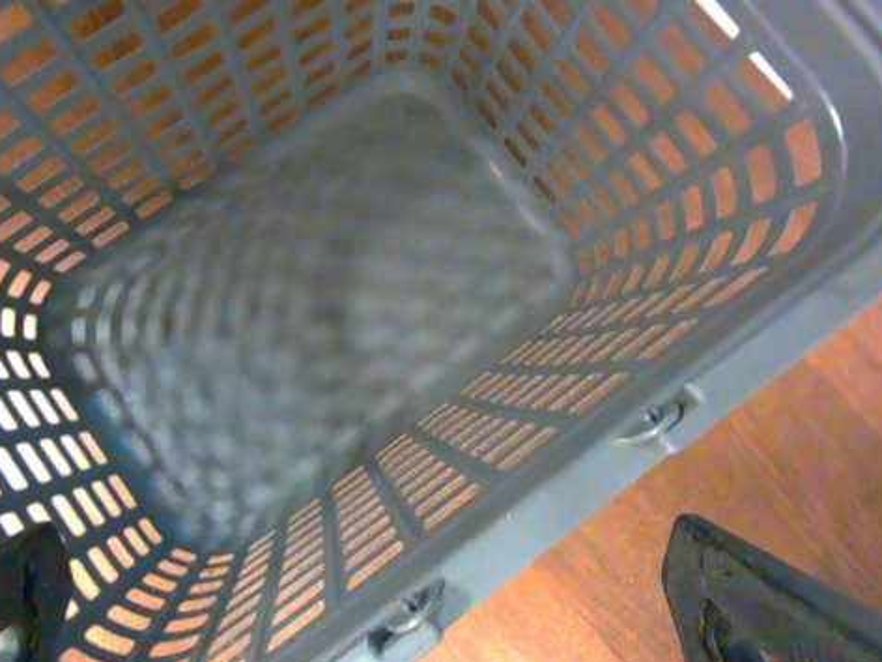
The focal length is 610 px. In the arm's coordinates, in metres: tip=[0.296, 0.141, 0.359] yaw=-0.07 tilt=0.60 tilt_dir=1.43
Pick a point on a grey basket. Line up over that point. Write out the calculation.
Grey basket: pixel (819, 206)
Spot straight below the gripper: (345, 453)
Offset right in the image ≈ 0.183 m
Offset up in the image ≈ 0.108 m
Image right, in the arm's axes = (cos(yaw), sin(yaw)) = (cos(-0.07), sin(-0.07)) = (0.998, -0.070)
Image up, in the arm's axes = (-sin(yaw), cos(yaw)) = (0.070, 0.998)
Move = offset right × image right + offset up × image up = 0.183 × (0.998, -0.070) + 0.108 × (0.070, 0.998) = (0.190, 0.095) m
Goal = tip + move = (0.296, 0.141) + (0.190, 0.095) = (0.486, 0.236) m
Length of the move = √(0.190² + 0.095²) = 0.212 m
Lined up to begin with (within 0.02 m)? 0.212 ≥ 0.02, so no
